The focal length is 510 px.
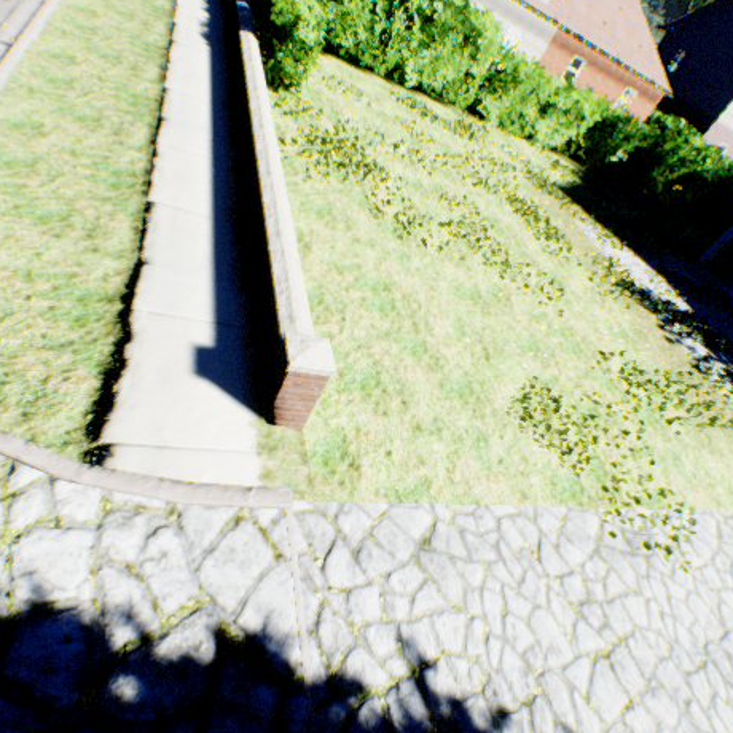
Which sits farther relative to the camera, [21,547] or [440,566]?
[440,566]

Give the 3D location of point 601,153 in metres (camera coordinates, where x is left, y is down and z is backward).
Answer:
(-10.13, -9.07, -21.83)

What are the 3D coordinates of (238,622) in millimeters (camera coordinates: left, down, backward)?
(946, 1912, -3762)

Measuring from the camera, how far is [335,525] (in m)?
4.70

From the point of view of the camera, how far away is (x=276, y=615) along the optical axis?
3912mm

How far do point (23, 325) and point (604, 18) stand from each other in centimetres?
3980

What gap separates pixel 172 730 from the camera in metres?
3.15

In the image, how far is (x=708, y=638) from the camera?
554cm

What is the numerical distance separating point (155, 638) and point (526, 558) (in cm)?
367

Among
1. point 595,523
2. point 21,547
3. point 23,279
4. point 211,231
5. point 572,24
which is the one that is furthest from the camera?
point 572,24

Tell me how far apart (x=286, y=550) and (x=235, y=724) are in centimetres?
130

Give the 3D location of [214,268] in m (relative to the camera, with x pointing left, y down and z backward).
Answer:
(1.88, -1.20, -6.52)

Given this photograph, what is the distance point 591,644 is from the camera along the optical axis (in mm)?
4865

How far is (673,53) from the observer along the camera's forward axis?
42.0 metres

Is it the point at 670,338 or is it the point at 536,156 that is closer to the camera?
the point at 670,338

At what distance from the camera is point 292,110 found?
11.8 meters

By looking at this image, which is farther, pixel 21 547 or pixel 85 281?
pixel 85 281

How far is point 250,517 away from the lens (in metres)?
4.40

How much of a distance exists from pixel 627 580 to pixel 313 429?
4.03 meters

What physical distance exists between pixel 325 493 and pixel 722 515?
21.2 feet

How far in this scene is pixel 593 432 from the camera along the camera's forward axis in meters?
7.61

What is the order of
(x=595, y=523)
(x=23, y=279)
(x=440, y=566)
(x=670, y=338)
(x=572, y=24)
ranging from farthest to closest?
(x=572, y=24), (x=670, y=338), (x=595, y=523), (x=23, y=279), (x=440, y=566)

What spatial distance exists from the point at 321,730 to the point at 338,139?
36.7ft
